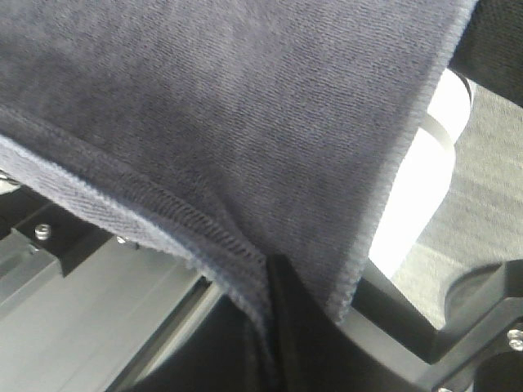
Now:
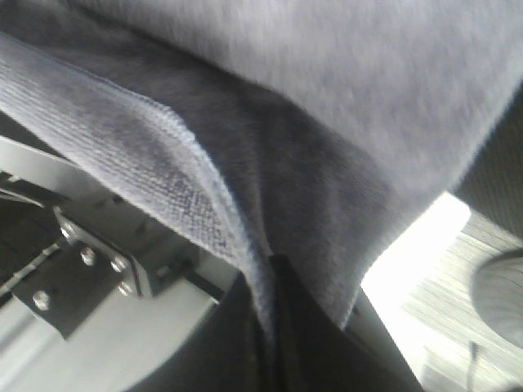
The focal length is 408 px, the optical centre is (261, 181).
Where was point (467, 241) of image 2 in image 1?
[433, 256]
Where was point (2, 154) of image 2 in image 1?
out of view
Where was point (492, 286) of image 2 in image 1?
[459, 301]
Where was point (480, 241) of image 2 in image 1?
[445, 256]
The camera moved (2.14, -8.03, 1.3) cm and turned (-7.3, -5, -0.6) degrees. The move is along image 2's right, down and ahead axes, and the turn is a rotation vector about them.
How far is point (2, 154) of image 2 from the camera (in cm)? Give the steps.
In image 1: out of view, so can't triangulate
Estimated depth ≈ 34.1 cm
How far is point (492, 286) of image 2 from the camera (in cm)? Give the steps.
In image 1: (459, 301)
Lens distortion: small
Without the rotation = (459, 301) rotated by (7.3, 5, 0.6) degrees = (497, 253)
Parallax in y = 253 - 286 = -33 px
Pixels from centre = 253 - 181 = 72 px
Depth = (focal length · move down - pixels from centre · move ahead) / parallax = (408 · (-8.03) - 72 · 1.3) / (-33) = (-3276.24 - 93.6) / (-33) = -3369.84 / (-33) = 102.1 cm
